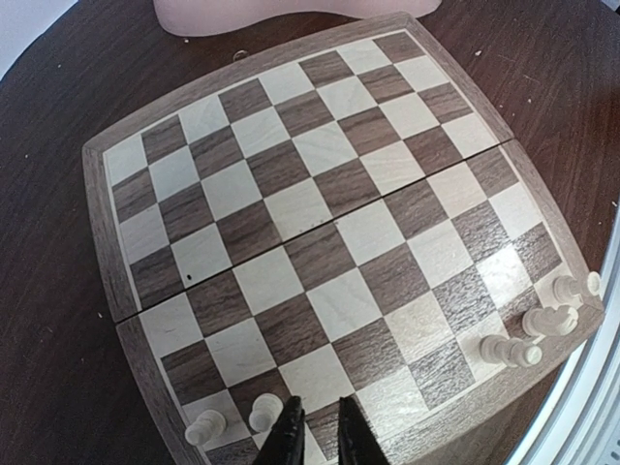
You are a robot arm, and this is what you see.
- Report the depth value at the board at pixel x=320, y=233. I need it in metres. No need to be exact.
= 0.18
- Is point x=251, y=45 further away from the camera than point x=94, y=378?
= yes
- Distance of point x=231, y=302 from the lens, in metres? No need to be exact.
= 0.17
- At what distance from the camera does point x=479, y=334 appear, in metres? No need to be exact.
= 0.16
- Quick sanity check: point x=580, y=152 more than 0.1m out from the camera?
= yes
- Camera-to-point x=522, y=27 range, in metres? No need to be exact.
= 0.25
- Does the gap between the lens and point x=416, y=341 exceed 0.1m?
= yes
